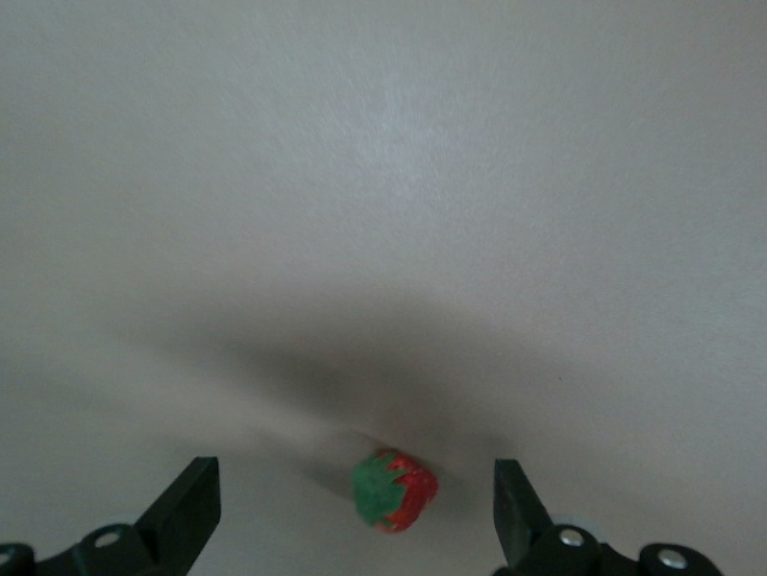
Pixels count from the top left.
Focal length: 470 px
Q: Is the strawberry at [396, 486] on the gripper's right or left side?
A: right
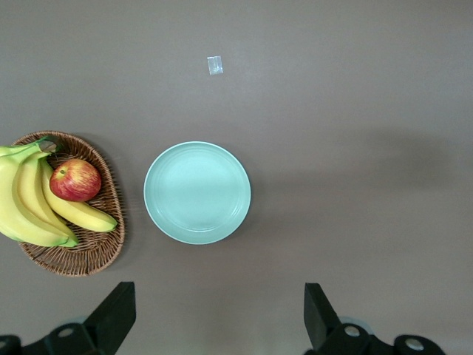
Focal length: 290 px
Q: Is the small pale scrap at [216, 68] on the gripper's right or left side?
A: left
